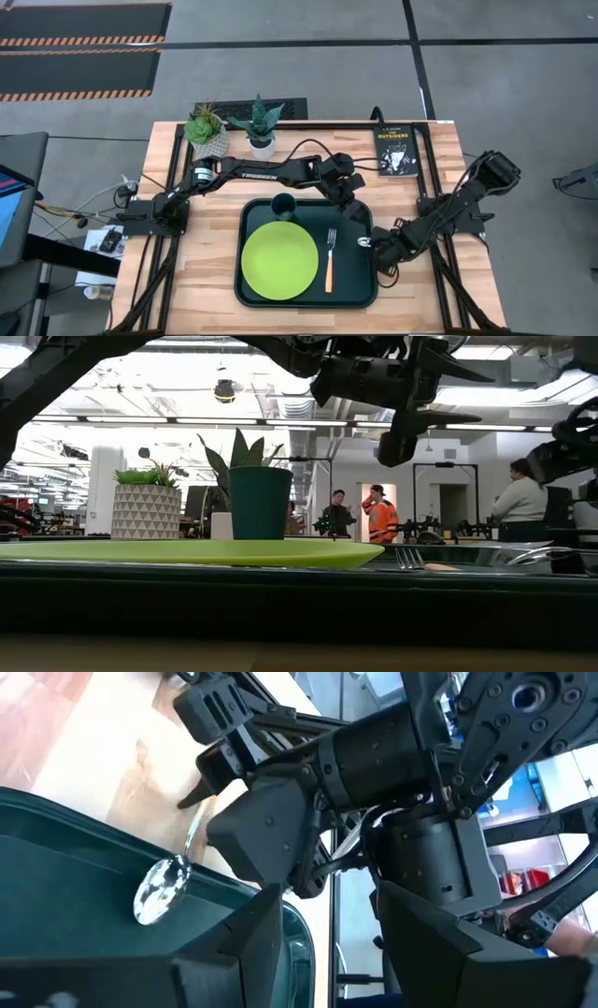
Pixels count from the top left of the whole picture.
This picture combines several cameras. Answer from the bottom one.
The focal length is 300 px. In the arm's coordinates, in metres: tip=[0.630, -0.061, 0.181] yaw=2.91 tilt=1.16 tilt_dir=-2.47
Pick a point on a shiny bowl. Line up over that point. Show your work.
Shiny bowl: pixel (157, 890)
Where the gripper would land: (102, 938)
Gap right in the image ≈ 0.018 m
Gap up in the image ≈ 0.034 m
Image right, in the arm's axes = (cos(yaw), sin(yaw)) = (cos(2.91), sin(2.91)) = (-0.973, 0.230)
Image up, in the arm's axes = (-sin(yaw), cos(yaw)) = (-0.230, -0.973)
Move = gap right × image right + gap up × image up = 0.018 × (-0.973, 0.230) + 0.034 × (-0.230, -0.973) = (-0.025, -0.029) m
Target = tip + move = (0.630, -0.061) + (-0.025, -0.029) = (0.605, -0.090) m
Distance to move = √((-0.025)² + (-0.029)²) = 0.038 m
Lined up before the move (within 0.02 m)? 0.038 ≥ 0.02, so no
